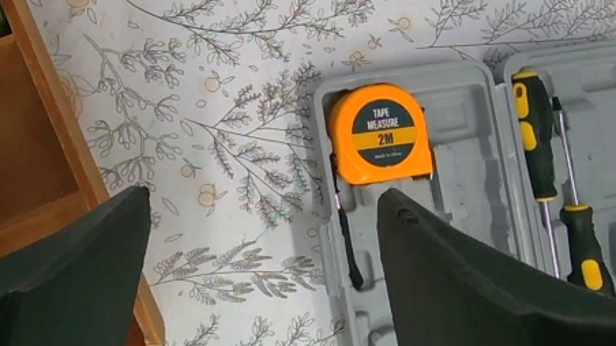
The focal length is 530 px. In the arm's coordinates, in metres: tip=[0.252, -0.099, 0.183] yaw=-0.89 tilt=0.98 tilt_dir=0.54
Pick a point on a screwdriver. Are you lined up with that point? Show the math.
Screwdriver: at (590, 273)
Where the gripper would land if lowered vertically: (207, 189)
Error right in the picture ≈ 0.242 m
Error up in the picture ≈ -0.053 m
Picture right, in the arm's axes = (cos(yaw), sin(yaw)) = (cos(-0.89), sin(-0.89)) = (0.629, -0.777)
Picture up, in the arm's axes = (-sin(yaw), cos(yaw)) = (0.777, 0.629)
Move = error right * picture right + error up * picture up = 0.242 * (0.629, -0.777) + (-0.053) * (0.777, 0.629) = (0.111, -0.221) m
New position = tip + move = (0.252, -0.099) + (0.111, -0.221) = (0.363, -0.320) m
Distance to move = sqrt(0.111^2 + (-0.221)^2) = 0.247 m
Lined up (within 0.02 m)? 0.247 >= 0.02, so no
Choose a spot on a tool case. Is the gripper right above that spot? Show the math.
Tool case: at (605, 85)
Where the gripper would land if lowered vertically: (207, 189)
Error right in the picture ≈ 0.277 m
Error up in the picture ≈ 0.073 m
Picture right, in the arm's axes = (cos(yaw), sin(yaw)) = (cos(-0.89), sin(-0.89)) = (0.629, -0.777)
Picture up, in the arm's axes = (-sin(yaw), cos(yaw)) = (0.777, 0.629)
Move = error right * picture right + error up * picture up = 0.277 * (0.629, -0.777) + 0.073 * (0.777, 0.629) = (0.231, -0.169) m
New position = tip + move = (0.252, -0.099) + (0.231, -0.169) = (0.483, -0.268) m
Distance to move = sqrt(0.231^2 + (-0.169)^2) = 0.286 m
Lined up (within 0.02 m)? 0.286 >= 0.02, so no
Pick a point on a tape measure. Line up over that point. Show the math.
Tape measure: at (378, 120)
Where the gripper would land if lowered vertically: (207, 189)
Error right in the picture ≈ 0.098 m
Error up in the picture ≈ 0.042 m
Picture right, in the arm's axes = (cos(yaw), sin(yaw)) = (cos(-0.89), sin(-0.89)) = (0.629, -0.777)
Picture up, in the arm's axes = (-sin(yaw), cos(yaw)) = (0.777, 0.629)
Move = error right * picture right + error up * picture up = 0.098 * (0.629, -0.777) + 0.042 * (0.777, 0.629) = (0.094, -0.050) m
New position = tip + move = (0.252, -0.099) + (0.094, -0.050) = (0.346, -0.149) m
Distance to move = sqrt(0.094^2 + (-0.050)^2) = 0.106 m
Already lined up (within 0.02 m)? 0.106 >= 0.02, so no
